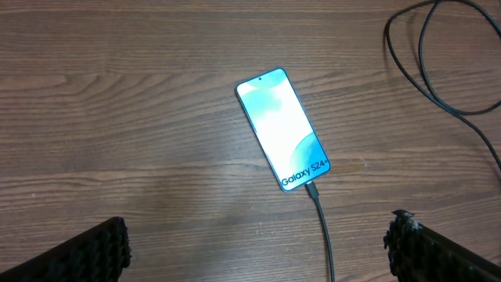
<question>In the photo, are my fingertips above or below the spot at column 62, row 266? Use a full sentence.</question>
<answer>The fingertips appear above the spot at column 62, row 266 in the photo.</answer>
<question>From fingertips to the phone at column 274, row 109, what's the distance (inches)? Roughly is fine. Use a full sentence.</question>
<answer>The distance from the fingertips to the phone is 10 inches.</answer>
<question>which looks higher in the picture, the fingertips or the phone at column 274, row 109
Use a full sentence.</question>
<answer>In the picture, the phone at column 274, row 109 appears higher than the fingertips.</answer>
